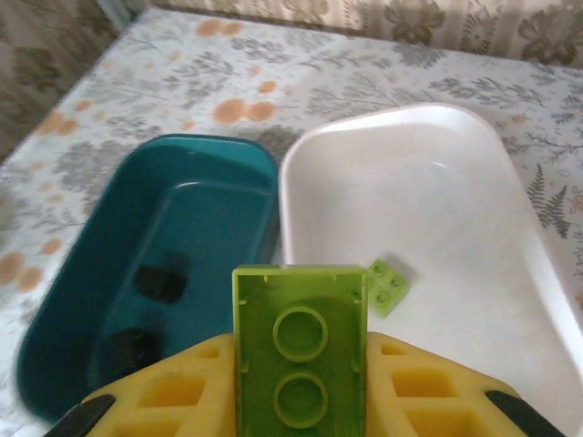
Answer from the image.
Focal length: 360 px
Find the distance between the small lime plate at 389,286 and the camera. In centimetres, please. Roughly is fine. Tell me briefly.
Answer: Looking through the camera, the small lime plate at 389,286 is about 27 cm away.
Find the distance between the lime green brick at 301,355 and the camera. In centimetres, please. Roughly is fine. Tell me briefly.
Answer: Looking through the camera, the lime green brick at 301,355 is about 8 cm away.
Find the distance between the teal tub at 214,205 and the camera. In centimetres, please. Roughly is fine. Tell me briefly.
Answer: Looking through the camera, the teal tub at 214,205 is about 36 cm away.
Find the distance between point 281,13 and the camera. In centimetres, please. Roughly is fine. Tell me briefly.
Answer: Looking through the camera, point 281,13 is about 48 cm away.
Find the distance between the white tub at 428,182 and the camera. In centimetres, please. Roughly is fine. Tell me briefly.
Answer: Looking through the camera, the white tub at 428,182 is about 32 cm away.
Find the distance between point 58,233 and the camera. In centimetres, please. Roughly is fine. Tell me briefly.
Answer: Looking through the camera, point 58,233 is about 40 cm away.
